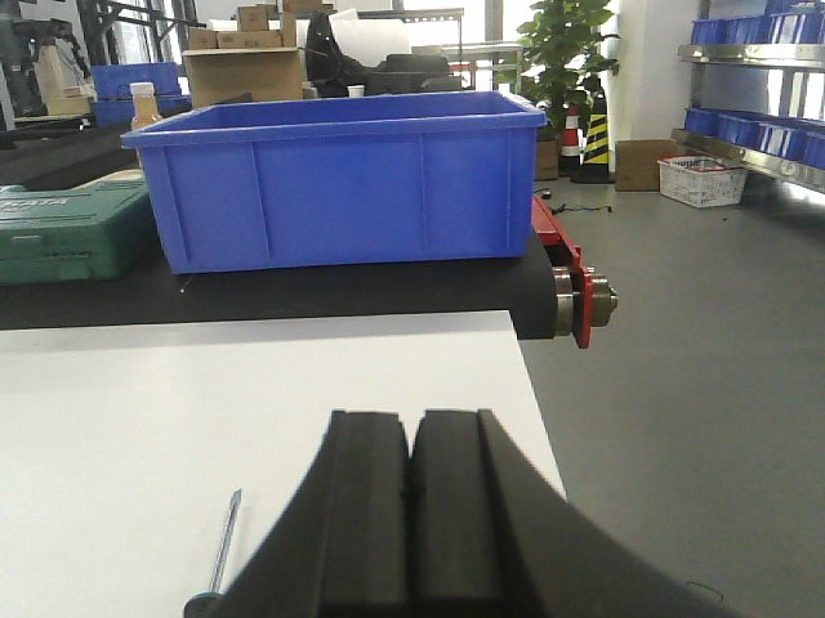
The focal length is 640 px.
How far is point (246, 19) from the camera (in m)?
2.672
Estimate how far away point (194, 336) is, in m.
0.717
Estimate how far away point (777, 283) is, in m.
2.623
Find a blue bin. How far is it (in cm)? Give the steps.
Position in the image: (400, 177)
Endpoints: (150, 191), (532, 171)
Span in pixels = √((532 - 150)² + (191 - 171)²) = 383 px
True span ≈ 44.4 cm
Depth = focal length × true span / span in pixels = 640 × 44.4 / 383 = 74.2 cm
